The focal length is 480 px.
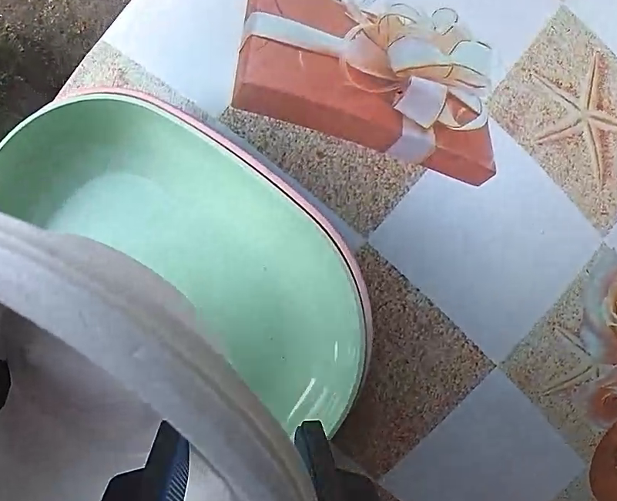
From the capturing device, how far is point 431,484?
17.6 centimetres

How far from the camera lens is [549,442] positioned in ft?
0.561

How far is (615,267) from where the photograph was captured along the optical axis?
165mm

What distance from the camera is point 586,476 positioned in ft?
0.559

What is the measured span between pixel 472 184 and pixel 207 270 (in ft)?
0.337

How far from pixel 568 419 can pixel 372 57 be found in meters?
0.163

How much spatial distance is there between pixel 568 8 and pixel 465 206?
0.332 feet

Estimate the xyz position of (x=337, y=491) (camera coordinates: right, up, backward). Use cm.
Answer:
(0.7, -4.8, -8.8)

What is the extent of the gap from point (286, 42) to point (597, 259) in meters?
0.146

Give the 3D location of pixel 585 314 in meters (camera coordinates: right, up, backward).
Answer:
(0.112, -0.021, -0.167)

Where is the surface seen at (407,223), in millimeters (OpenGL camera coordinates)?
(36, 10, -171)

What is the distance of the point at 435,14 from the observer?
0.163 meters

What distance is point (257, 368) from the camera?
17.3 centimetres

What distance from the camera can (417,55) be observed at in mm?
166

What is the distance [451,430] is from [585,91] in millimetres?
146

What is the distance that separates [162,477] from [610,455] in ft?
0.632

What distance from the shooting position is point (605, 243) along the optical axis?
0.540 feet

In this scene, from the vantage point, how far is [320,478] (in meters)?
0.092
